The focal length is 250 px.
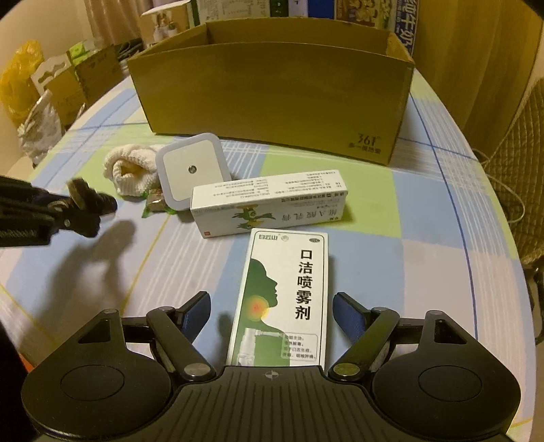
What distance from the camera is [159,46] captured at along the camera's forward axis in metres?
0.270

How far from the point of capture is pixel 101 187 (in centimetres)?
27.6

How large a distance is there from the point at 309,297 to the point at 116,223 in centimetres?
21.8

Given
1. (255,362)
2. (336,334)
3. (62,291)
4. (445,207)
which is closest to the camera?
(255,362)

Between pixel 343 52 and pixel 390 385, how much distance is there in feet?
0.778

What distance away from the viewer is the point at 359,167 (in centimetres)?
26.7

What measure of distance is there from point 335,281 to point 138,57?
331mm

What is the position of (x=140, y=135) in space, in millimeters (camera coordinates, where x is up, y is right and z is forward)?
(156, -205, 341)

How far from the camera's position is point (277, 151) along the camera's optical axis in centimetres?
28.8

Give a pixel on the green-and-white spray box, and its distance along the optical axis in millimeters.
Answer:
[282, 299], 134 millimeters

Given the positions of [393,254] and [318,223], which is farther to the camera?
[318,223]

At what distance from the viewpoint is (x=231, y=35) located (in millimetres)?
351

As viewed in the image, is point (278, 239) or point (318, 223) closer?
point (278, 239)

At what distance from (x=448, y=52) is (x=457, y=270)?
2.290ft

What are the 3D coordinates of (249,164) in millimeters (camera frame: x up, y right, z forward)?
(78, -24, 278)

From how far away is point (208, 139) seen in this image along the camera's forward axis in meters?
0.220

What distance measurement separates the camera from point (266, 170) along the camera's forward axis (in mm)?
270

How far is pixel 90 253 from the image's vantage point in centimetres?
21.6
